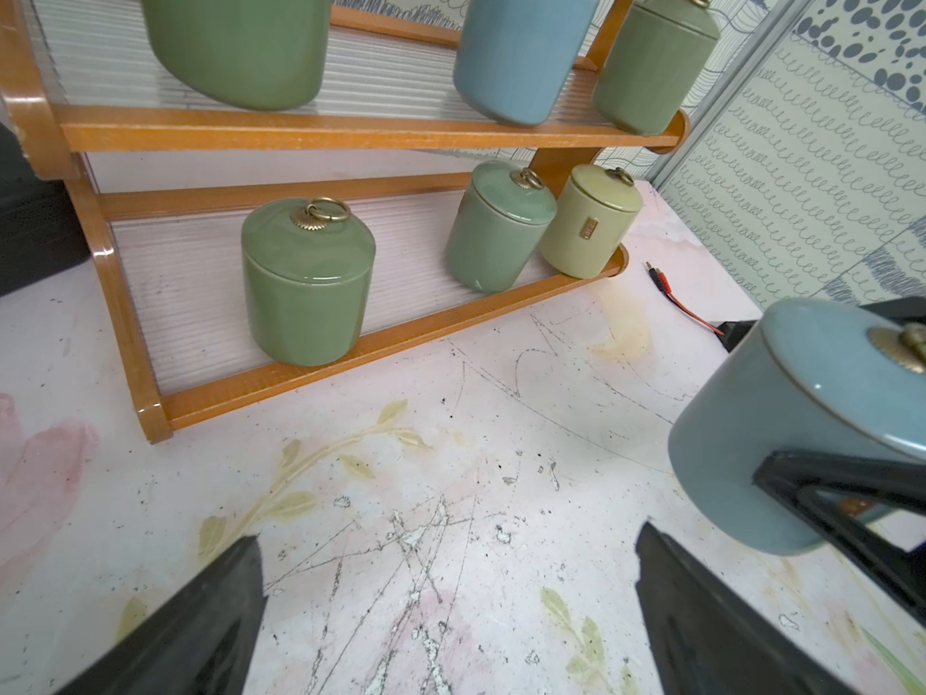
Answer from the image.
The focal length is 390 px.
On the wrist cam picture, the light blue tea canister at (520,37) is away from where the fingers aim, vertically, by 0.131 m up.
For the tool tip to get to the bottom-tier sage green canister at (601,198), move it 0.142 m to the right, 0.031 m up and 0.327 m forward.
Laterally, the light blue tea canister at (520,37) lies away from the gripper tips by 0.039 m to the right.
In the gripper's forward direction, the gap from the tips to the light blue tea canister at (520,37) measures 0.212 m.
